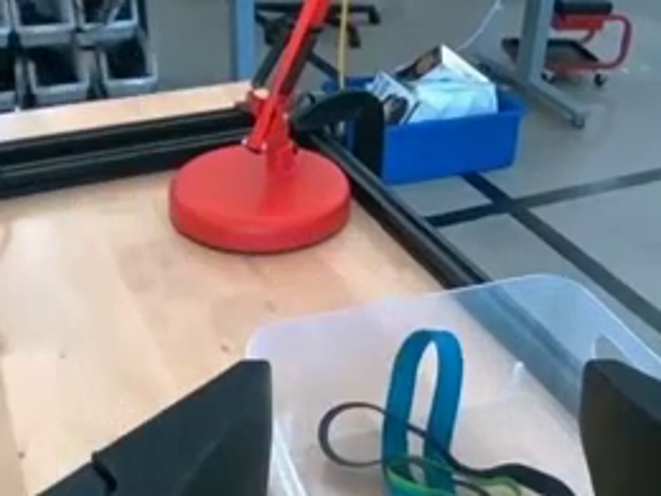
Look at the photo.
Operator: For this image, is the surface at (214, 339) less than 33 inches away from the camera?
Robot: Yes
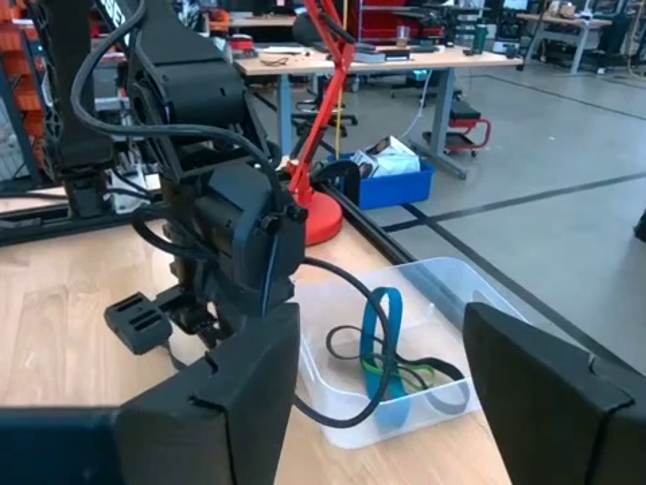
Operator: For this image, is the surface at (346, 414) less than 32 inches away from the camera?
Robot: Yes
